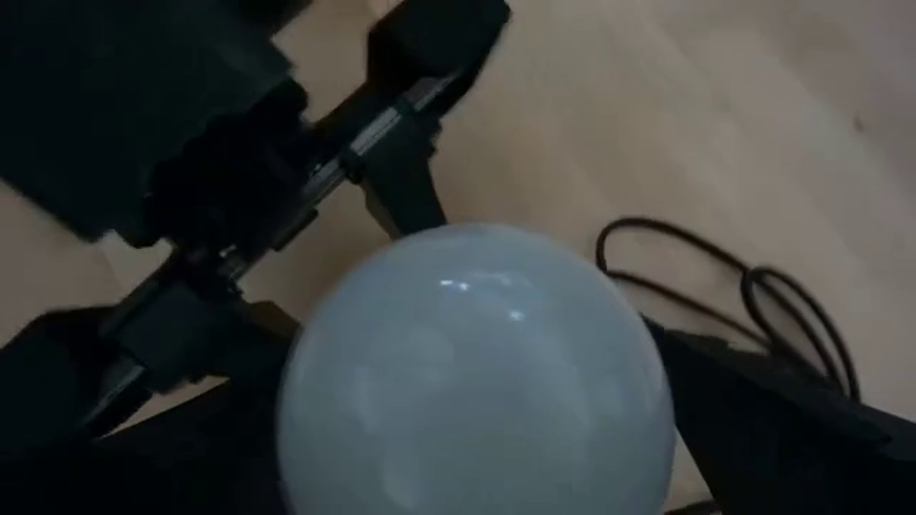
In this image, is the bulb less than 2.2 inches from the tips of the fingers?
yes
